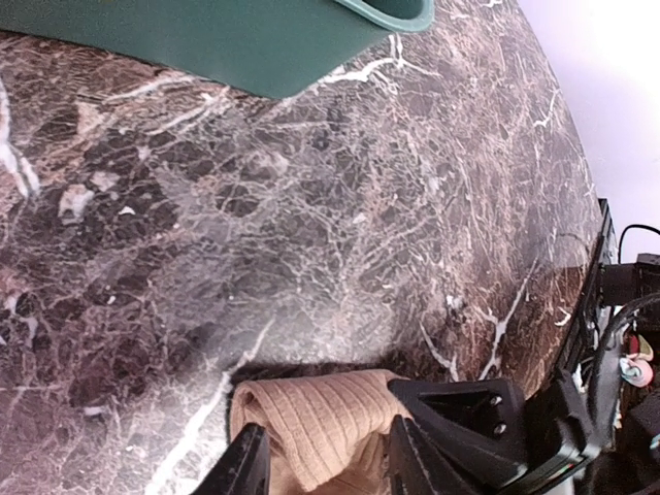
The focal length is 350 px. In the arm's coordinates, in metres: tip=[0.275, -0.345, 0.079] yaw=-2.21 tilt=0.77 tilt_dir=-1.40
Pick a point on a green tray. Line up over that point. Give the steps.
Green tray: pixel (262, 46)
Going straight down, the gripper lands at: (263, 397)
Error right in the picture ≈ -0.013 m
Error up in the picture ≈ 0.132 m
Picture right, in the arm's axes = (cos(yaw), sin(yaw)) = (cos(-2.21), sin(-2.21)) = (-0.597, -0.803)
Picture up, in the arm's axes = (-sin(yaw), cos(yaw)) = (0.803, -0.597)
Move = error right × picture right + error up × picture up = -0.013 × (-0.597, -0.803) + 0.132 × (0.803, -0.597) = (0.114, -0.068) m
New position = tip + move = (0.275, -0.345) + (0.114, -0.068) = (0.389, -0.413) m
Distance to move = √(0.114² + (-0.068)²) = 0.133 m
Already lined up (within 0.02 m)? 0.133 ≥ 0.02, so no
